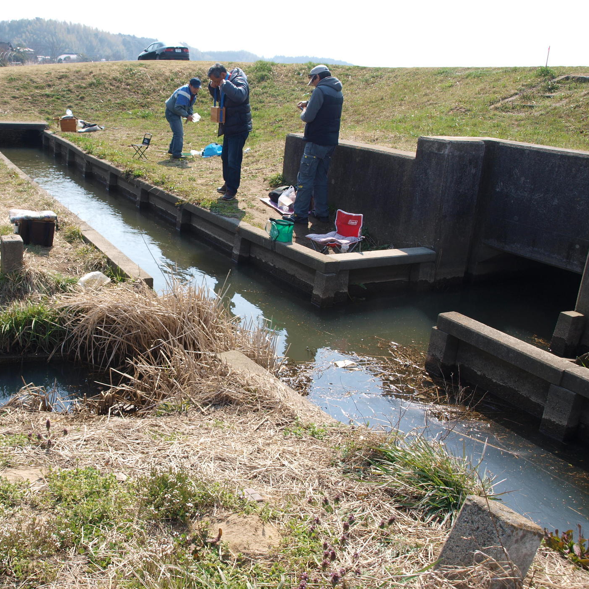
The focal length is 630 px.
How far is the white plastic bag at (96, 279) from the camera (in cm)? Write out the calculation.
Edges: (79, 285), (107, 276)
Real size: about 30.7 cm
Apparent size = sqrt((107 - 79)^2 + (285 - 276)^2) = 29 px
Distance = focal length * real size / apparent size = 630 * 30.7 / 29 = 666.9 cm
